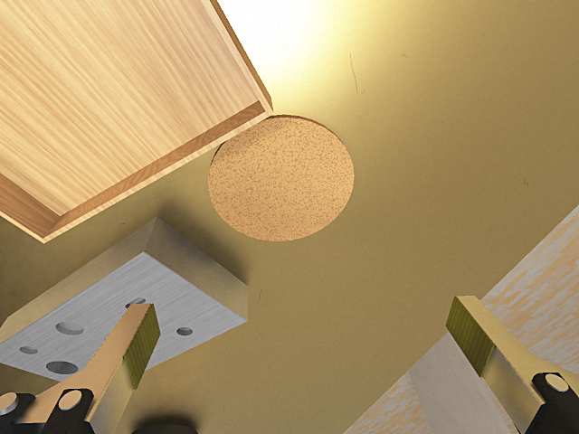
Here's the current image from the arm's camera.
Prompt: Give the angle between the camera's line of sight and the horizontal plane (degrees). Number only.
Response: 51

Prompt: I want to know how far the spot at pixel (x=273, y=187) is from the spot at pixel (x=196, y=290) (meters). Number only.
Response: 0.08

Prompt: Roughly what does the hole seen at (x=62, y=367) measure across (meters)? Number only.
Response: 0.02

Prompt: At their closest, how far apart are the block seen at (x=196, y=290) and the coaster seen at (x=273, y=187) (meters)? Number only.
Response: 0.03

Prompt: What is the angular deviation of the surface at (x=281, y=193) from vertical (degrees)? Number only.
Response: 90

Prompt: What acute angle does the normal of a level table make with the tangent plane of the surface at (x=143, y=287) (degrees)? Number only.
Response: 90

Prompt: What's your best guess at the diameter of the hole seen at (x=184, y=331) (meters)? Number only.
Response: 0.01

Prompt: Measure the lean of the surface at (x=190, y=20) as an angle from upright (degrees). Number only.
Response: 90

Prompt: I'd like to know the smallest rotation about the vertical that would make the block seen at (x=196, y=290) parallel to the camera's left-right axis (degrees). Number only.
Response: 33

